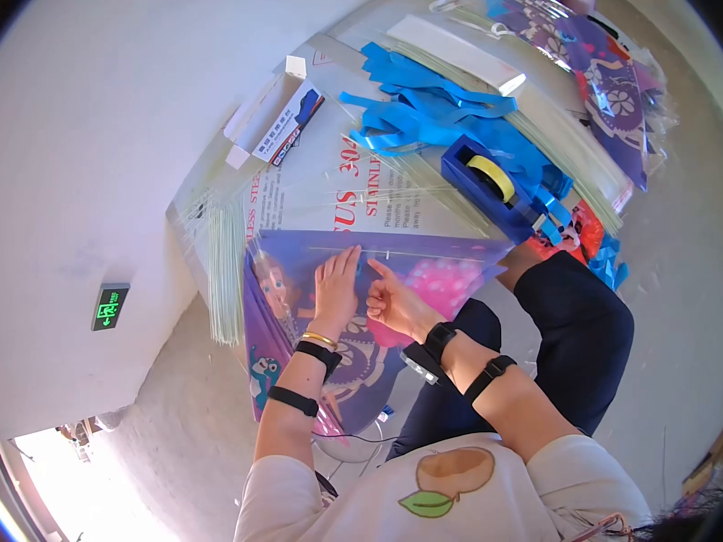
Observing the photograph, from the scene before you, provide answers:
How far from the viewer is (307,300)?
1.951 ft

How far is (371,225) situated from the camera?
0.558 meters

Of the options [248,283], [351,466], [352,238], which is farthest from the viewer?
[351,466]

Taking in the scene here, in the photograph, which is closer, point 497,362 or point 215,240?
point 497,362

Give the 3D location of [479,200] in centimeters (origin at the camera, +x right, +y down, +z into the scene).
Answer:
(20.4, -12.3, 44.2)

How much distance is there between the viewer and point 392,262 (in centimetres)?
53.4

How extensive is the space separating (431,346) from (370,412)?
275 millimetres

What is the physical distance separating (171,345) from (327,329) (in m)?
1.572

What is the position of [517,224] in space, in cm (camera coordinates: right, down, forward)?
(26.3, -7.9, 41.2)

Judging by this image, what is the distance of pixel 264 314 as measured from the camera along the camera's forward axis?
0.626 metres

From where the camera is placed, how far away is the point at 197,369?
140.5cm

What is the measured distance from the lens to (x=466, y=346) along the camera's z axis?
375 millimetres

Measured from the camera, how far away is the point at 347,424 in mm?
573

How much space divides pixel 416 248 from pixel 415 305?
0.129 m

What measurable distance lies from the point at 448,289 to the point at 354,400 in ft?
1.045

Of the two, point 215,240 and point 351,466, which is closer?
point 215,240

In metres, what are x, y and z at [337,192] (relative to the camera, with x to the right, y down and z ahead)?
(-0.052, -0.168, 0.581)

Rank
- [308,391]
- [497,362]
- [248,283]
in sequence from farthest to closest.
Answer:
[248,283] > [308,391] > [497,362]

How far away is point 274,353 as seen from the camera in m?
0.620

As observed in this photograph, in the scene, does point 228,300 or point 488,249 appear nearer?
point 488,249

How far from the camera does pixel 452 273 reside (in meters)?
0.502

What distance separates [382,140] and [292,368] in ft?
1.527

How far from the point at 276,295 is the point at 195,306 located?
1.037 metres
